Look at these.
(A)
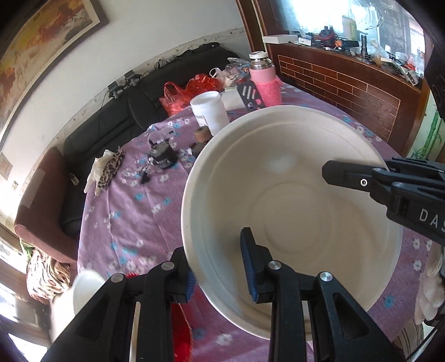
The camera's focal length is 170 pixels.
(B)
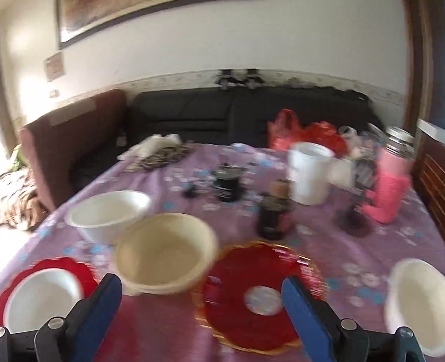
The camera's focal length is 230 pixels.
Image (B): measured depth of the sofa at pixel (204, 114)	1498 mm
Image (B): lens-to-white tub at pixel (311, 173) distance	409 mm
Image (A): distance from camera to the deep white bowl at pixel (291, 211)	134 mm
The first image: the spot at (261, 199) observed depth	134 mm
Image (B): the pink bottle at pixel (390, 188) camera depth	342 mm
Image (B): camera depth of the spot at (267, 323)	231 mm
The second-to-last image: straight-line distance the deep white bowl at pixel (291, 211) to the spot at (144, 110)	1411 mm
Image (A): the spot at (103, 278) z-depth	288 mm
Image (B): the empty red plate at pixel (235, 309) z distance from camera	248 mm
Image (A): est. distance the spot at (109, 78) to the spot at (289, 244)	1756 mm
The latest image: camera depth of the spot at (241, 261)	303 mm
